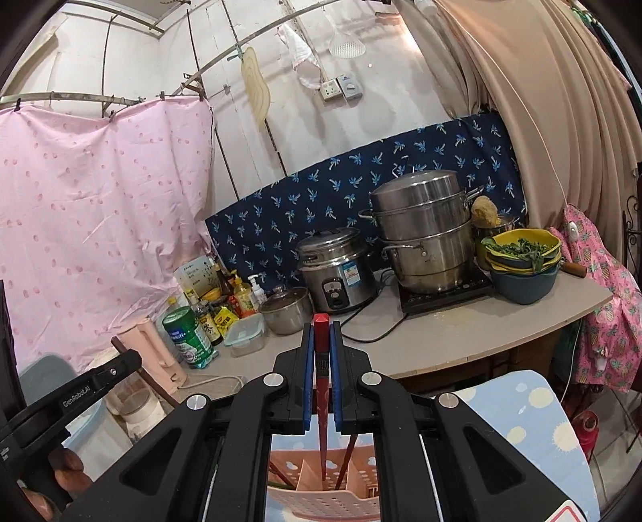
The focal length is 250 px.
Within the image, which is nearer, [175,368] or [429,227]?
[429,227]

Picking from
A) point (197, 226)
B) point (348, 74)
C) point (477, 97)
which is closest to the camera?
point (477, 97)

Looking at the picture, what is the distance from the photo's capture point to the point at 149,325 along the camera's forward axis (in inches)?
21.88

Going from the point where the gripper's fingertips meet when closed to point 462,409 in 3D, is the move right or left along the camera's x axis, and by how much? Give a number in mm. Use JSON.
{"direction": "right", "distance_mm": 41}

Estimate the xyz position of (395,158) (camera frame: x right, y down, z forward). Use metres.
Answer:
(0.286, -0.433, 0.874)

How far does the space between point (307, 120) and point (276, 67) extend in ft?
1.20

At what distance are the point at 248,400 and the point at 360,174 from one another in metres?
0.97

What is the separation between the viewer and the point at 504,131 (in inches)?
26.87

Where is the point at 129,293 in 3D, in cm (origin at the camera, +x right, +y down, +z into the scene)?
(-68.5, 8.3, 68.4)

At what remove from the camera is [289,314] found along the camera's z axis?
0.81 meters

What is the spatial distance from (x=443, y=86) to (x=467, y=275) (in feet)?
2.72

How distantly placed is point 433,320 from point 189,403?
0.67 meters

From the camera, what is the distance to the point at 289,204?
103.8cm

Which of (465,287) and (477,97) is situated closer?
(465,287)

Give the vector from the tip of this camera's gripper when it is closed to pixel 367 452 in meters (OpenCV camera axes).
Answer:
(0.054, 0.187, 0.112)

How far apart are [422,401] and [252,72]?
1.11 m

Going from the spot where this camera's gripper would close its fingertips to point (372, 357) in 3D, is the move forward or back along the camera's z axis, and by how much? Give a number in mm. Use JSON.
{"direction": "forward", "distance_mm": 445}

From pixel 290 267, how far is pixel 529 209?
3.570 ft

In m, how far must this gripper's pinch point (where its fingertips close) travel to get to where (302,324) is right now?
0.73

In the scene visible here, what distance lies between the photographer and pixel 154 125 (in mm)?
788

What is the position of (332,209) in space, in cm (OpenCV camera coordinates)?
(4.2, -24.9, 100.1)

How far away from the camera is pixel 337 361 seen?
0.09 metres

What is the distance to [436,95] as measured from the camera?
2.750 feet

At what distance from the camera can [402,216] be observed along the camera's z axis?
1.994 feet

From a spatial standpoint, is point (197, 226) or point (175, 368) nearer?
point (175, 368)

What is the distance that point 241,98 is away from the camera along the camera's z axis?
1.01 m

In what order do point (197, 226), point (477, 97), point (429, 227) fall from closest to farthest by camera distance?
point (429, 227) → point (477, 97) → point (197, 226)
